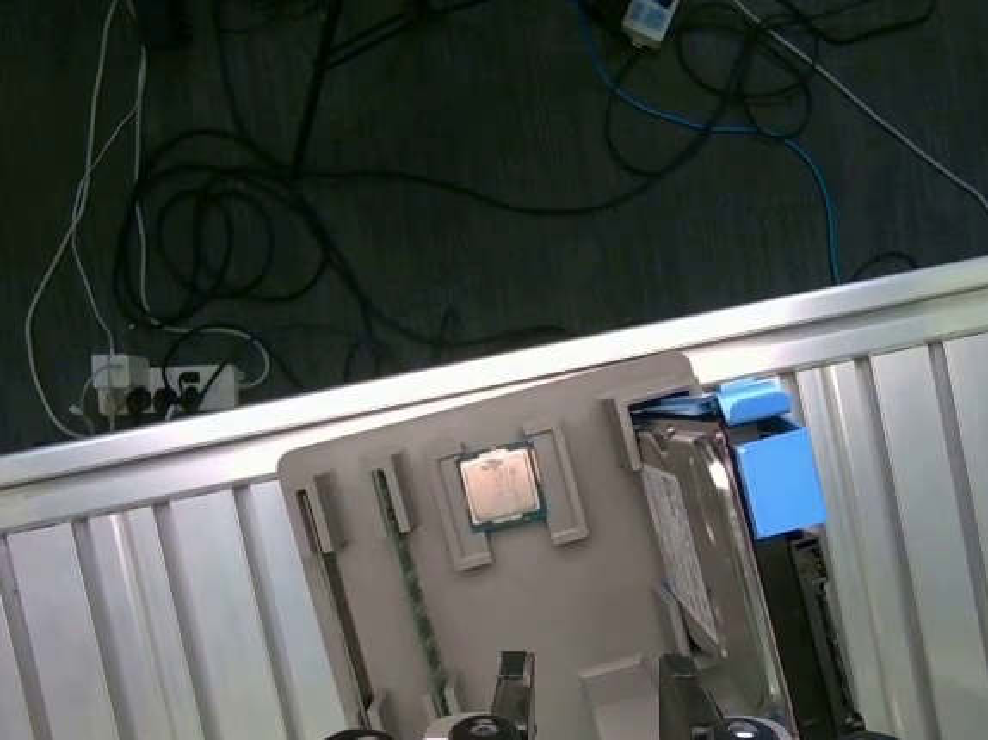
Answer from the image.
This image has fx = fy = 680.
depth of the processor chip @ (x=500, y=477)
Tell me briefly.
12.5 inches.
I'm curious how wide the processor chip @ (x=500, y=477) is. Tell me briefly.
It measures about 1.4 inches.
